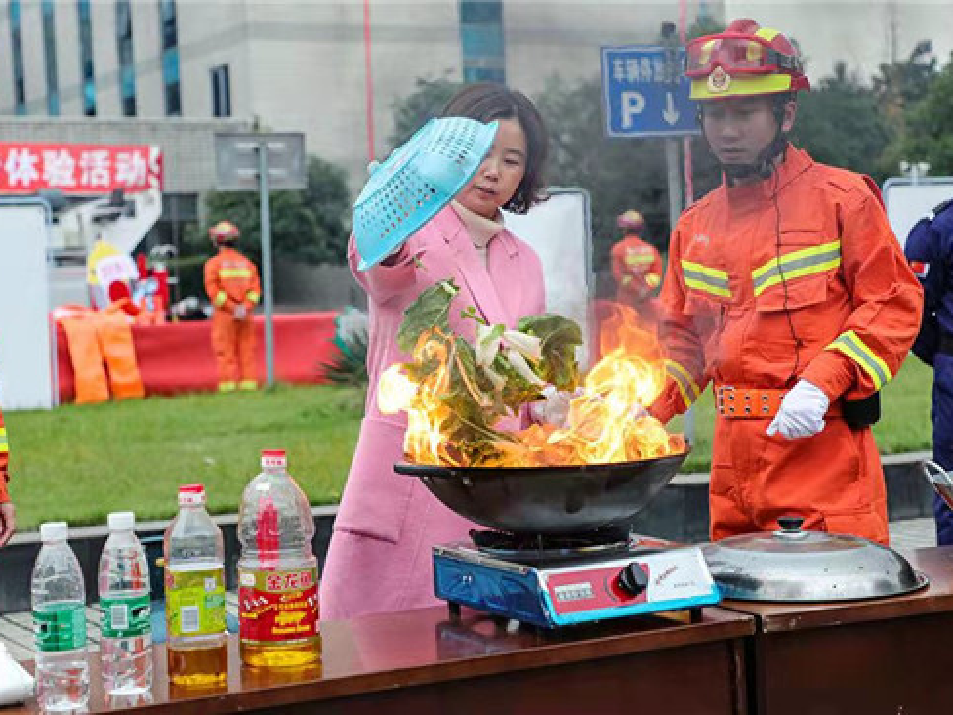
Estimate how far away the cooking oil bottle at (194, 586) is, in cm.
233.2
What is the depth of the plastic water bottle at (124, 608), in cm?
232.2
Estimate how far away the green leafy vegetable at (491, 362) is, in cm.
253.5
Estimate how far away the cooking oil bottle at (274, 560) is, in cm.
237.5
